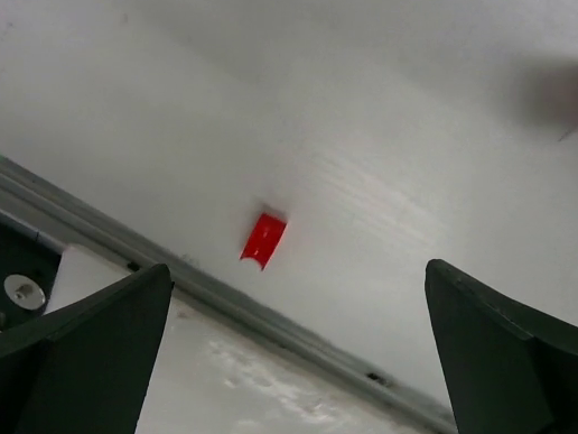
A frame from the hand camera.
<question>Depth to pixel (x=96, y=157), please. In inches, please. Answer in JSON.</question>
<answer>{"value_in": 10.3}</answer>
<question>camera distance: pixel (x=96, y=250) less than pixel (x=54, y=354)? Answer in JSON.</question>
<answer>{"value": false}</answer>
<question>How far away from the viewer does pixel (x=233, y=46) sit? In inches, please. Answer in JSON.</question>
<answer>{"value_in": 8.5}</answer>
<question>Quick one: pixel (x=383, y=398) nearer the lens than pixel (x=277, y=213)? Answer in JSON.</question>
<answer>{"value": false}</answer>
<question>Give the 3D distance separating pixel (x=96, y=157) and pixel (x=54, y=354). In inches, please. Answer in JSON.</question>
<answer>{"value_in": 7.8}</answer>
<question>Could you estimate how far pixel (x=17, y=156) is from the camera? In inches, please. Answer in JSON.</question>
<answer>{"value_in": 10.8}</answer>
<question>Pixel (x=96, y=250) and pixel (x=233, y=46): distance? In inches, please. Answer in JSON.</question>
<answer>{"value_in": 6.4}</answer>
